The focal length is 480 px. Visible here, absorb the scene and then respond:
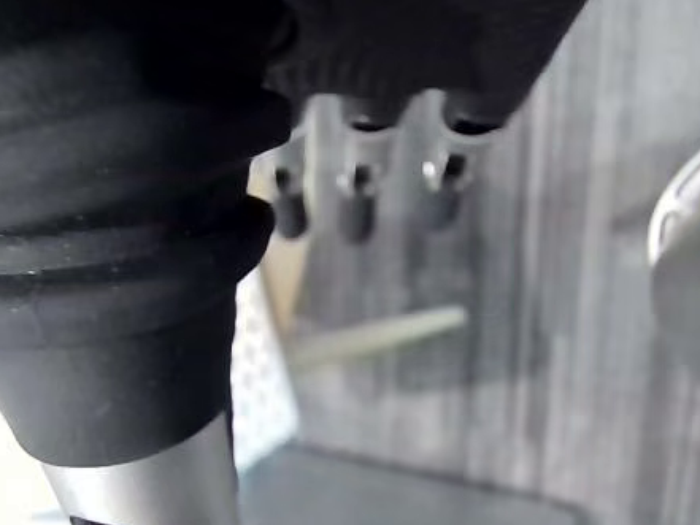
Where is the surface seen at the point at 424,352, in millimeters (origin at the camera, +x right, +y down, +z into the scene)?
(115, 140, 727)

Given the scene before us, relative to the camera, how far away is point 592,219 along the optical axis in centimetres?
58.7

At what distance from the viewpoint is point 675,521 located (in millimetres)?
557

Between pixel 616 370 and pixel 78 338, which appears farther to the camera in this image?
pixel 616 370

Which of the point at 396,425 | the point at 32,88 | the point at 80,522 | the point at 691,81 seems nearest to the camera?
the point at 32,88

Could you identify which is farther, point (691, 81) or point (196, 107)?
point (691, 81)

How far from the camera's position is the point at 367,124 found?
0.12m

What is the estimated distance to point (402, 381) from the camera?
0.75 m

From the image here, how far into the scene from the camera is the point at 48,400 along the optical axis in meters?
0.06

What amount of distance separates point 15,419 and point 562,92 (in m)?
0.65

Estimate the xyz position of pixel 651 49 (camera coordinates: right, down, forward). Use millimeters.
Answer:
(324, -227, 537)

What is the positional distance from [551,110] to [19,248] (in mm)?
643

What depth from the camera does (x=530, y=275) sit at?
2.075 feet

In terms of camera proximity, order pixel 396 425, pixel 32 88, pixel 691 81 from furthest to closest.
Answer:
pixel 396 425, pixel 691 81, pixel 32 88

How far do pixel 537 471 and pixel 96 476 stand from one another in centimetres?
70.5

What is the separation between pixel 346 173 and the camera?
16.7 centimetres

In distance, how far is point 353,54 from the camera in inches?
3.35

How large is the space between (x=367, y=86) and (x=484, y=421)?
26.53 inches

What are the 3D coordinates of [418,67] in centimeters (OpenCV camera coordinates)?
(1.2, -3.5, 9.1)

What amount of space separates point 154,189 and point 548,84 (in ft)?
2.10

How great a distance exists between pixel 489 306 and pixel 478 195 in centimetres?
15.4

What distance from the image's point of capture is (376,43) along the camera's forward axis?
8.3 centimetres

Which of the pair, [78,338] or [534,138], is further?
[534,138]
